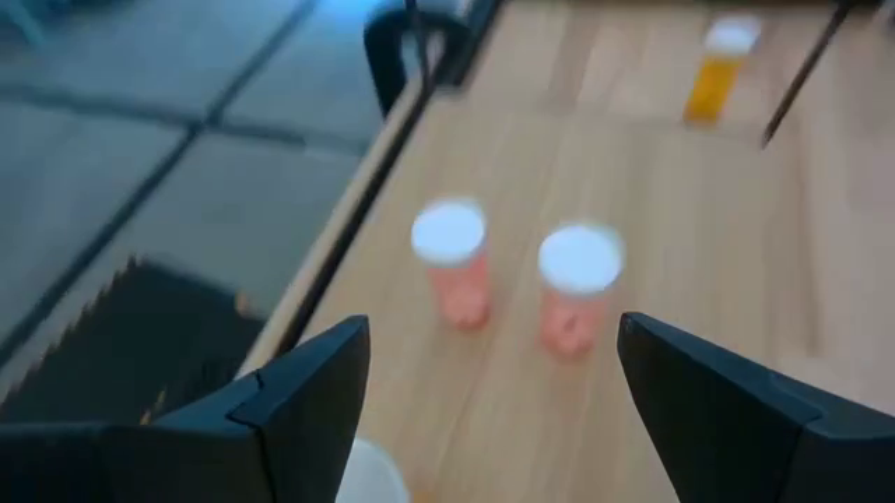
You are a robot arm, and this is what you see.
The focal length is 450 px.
Input: Does moving the gripper forward 3 centimetres result in the fingertips passing the white cap at <582, 250>? Yes or no?
Output: no
Input: Do the jaws appear to the right of the small orange bottle at <732, 37>? Yes or no?
Output: no
Input: jaws left of the white cap at <582, 250>? Yes or no?
Output: yes
Input: compared to the small orange bottle at <732, 37>, is the white cap at <582, 250> farther from or closer to the camera?
Output: closer
Input: i need to know: does the small pink-bodied medicine bottle at <449, 224> go farther from the camera or closer to the camera when it's moved to the small orange bottle at <732, 37>?
Output: farther
Input: To get to the small pink-bodied medicine bottle at <449, 224>, must the small orange bottle at <732, 37> move right or left in the picture?
Output: left
Input: In which vertical direction within the image would the gripper move toward the small orange bottle at <732, 37>?
Output: up
